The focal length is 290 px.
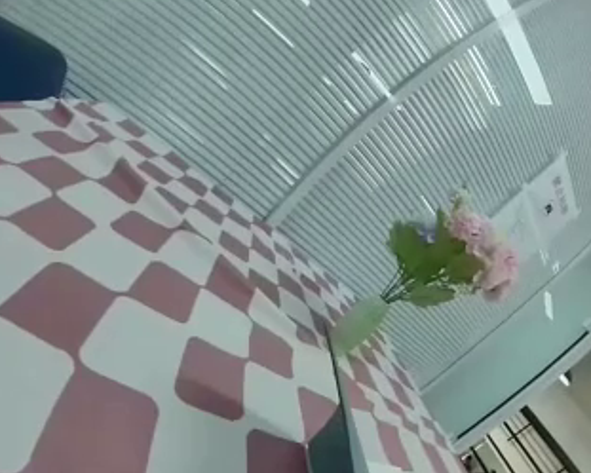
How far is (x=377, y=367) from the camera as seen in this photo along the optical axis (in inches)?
20.95

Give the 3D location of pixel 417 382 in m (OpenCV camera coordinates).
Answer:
(0.576, 0.681, 1.151)

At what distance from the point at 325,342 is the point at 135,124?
696 mm

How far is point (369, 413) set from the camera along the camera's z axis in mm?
344

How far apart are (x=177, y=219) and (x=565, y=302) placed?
192.4 cm

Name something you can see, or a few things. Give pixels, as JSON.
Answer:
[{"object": "thin cover", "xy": [333, 418]}]

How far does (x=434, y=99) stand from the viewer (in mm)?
783

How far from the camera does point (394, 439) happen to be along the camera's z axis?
12.68 inches

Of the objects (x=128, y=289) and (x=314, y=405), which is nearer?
(x=128, y=289)

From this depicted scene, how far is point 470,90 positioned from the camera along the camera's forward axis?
77.5 cm

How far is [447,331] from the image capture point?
3.524 ft

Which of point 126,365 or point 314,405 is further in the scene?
point 314,405

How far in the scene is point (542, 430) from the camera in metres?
1.20

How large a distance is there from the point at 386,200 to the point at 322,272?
0.974 feet

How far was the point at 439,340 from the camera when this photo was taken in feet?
3.56

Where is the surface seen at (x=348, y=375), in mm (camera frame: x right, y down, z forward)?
(79, 215, 405)

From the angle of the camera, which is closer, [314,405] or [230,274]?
[314,405]

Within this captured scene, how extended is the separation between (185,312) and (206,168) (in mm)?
575
